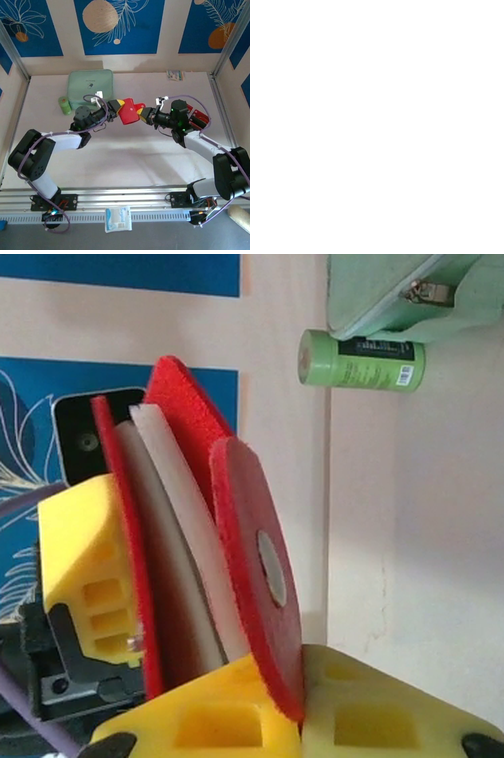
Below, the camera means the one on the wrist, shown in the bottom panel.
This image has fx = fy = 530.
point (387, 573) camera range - 21.3 in
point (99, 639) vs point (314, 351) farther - Point (314, 351)
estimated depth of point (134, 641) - 6.4 in
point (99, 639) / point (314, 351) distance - 13.5 in
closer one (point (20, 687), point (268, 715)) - Point (268, 715)
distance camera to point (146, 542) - 5.6 in
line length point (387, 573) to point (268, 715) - 19.4 in
